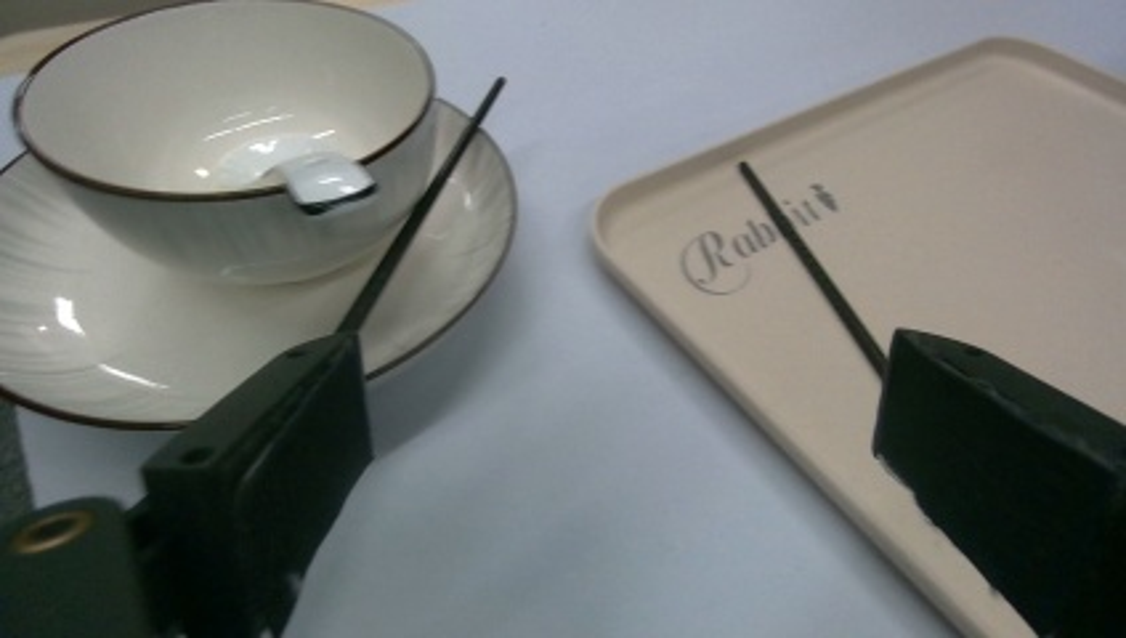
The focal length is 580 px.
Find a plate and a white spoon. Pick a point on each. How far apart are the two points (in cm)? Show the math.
Plate: pixel (83, 349), depth ≈ 18.5 cm
White spoon: pixel (320, 179), depth ≈ 13.2 cm
Offset across the image ≈ 10.8 cm
Depth offset = 18.5 - 13.2 = 5.3 cm
Straight-line distance = sqrt(offset across the image^2 + depth offset^2) = sqrt(10.8^2 + 5.3^2) = 12.0 cm
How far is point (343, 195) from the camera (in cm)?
12.7
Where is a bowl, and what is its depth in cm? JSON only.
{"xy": [227, 120], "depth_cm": 21.5}
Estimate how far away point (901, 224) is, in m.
0.271
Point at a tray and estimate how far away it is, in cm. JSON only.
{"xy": [638, 253], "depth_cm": 24.4}
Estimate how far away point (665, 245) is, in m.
0.248
